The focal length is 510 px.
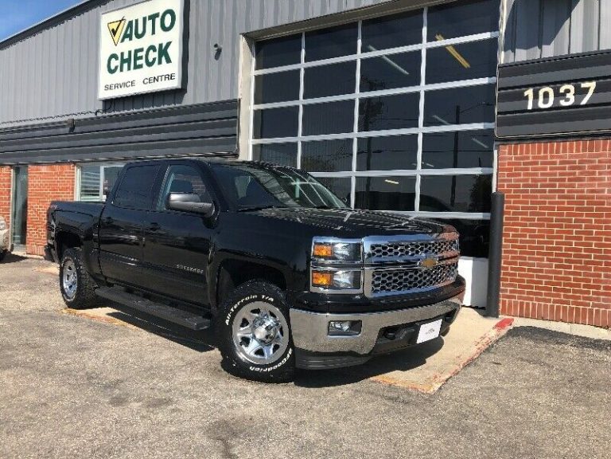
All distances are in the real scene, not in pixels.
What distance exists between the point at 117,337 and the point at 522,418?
158 inches

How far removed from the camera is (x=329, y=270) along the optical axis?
3.77 meters

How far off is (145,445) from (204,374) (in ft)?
4.22

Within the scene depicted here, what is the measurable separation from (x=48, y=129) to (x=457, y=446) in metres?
13.7

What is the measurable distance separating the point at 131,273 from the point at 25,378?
62.6 inches

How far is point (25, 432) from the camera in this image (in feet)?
10.5

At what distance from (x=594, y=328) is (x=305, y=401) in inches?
174

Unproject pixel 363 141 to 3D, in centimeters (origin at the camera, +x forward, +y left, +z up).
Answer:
(877, -100, 152)

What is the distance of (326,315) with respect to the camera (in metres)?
3.68

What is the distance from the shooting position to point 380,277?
3896 millimetres

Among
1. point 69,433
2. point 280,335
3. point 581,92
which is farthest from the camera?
point 581,92

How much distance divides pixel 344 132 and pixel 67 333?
5.56 metres

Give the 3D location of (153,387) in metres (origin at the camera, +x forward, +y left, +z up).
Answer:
(4.02, 1.21, -1.26)

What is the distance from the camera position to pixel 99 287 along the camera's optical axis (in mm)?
6328

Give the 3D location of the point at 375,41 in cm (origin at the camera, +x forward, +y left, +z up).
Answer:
(877, -122, 326)

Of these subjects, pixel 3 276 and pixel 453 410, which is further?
pixel 3 276

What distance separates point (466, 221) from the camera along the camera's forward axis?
7.63m

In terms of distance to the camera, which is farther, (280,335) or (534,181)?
(534,181)

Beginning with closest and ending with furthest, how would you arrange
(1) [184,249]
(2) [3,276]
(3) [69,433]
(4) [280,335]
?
(3) [69,433] < (4) [280,335] < (1) [184,249] < (2) [3,276]

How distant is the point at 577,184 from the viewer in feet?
21.5

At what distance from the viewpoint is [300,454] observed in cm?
304

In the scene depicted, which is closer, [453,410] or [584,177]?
[453,410]

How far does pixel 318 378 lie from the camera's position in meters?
4.31
